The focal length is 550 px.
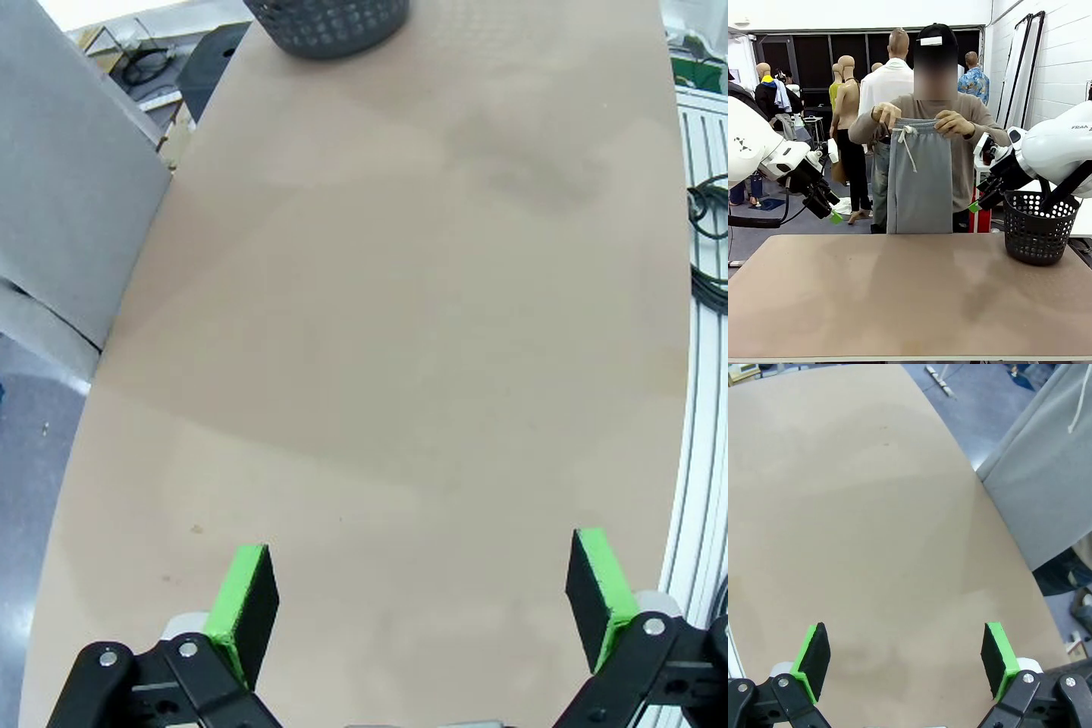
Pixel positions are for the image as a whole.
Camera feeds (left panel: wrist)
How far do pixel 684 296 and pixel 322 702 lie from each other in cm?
47.9

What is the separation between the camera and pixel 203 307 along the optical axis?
553 mm

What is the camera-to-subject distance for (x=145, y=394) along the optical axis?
1.758 feet

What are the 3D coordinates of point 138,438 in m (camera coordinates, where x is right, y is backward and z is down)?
(-0.228, -0.521, 0.076)

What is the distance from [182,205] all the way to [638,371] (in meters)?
0.521

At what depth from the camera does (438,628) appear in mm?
403

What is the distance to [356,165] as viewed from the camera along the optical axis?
565mm

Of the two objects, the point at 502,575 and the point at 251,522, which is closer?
the point at 502,575

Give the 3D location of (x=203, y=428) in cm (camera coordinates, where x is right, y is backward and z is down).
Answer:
(-15.3, -50.8, 6.1)

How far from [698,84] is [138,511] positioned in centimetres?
170.2

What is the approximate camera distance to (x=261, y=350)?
1.708 feet

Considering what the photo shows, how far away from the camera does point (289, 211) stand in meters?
0.566

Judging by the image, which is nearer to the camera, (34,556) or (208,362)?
(208,362)

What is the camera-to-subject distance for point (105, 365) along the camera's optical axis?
561mm

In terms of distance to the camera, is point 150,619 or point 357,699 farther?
point 150,619

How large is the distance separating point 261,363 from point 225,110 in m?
0.366

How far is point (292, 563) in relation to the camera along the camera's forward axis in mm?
448

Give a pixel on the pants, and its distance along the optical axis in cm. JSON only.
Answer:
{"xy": [0, 182], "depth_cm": 41.1}
